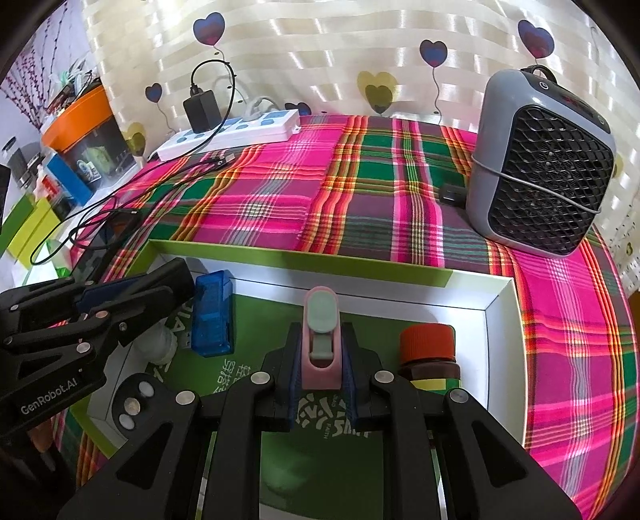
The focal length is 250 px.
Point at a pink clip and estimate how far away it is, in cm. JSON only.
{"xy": [316, 378], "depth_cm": 10.0}
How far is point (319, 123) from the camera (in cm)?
32.7
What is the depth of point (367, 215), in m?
0.185
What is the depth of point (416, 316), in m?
0.131
